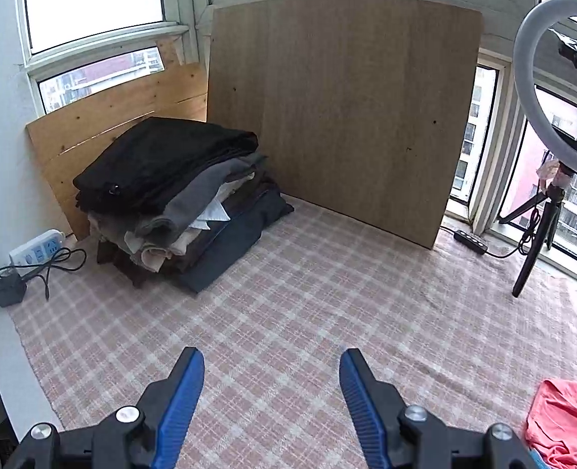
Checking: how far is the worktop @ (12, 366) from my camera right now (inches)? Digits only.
11.5
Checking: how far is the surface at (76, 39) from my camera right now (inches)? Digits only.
18.1
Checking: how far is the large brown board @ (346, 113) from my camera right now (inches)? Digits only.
19.2
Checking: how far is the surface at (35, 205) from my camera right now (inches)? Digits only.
18.3
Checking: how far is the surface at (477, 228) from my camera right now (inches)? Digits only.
20.2
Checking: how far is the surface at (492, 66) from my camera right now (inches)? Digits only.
14.5
